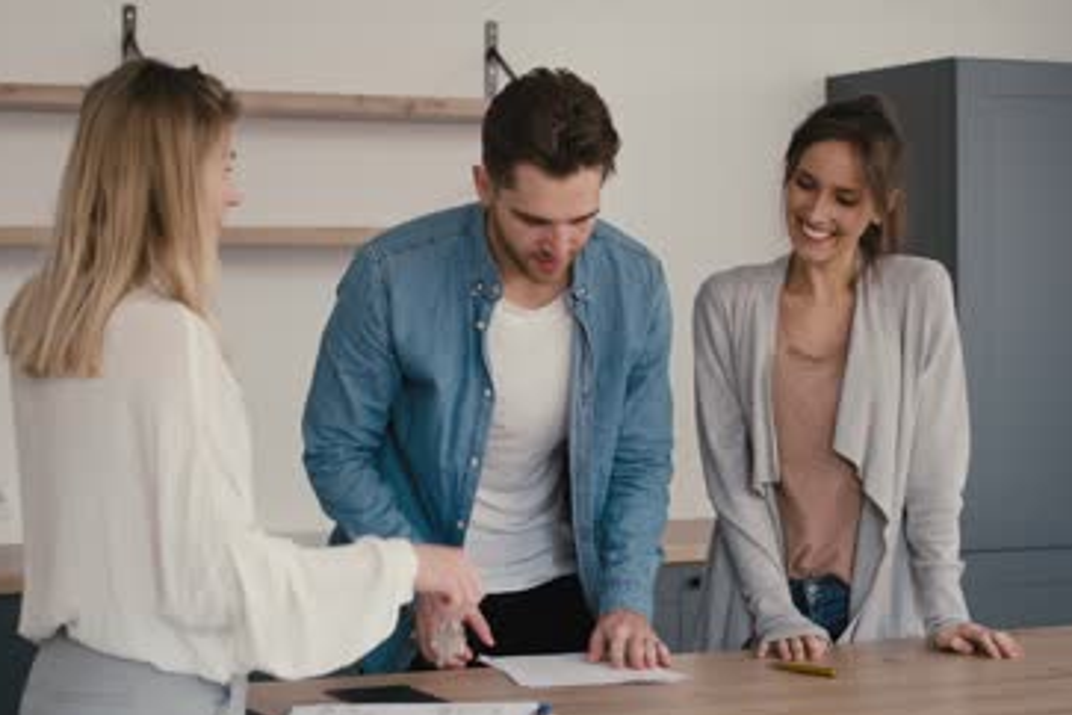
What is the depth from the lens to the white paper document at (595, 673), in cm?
274.4
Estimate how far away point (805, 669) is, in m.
2.780
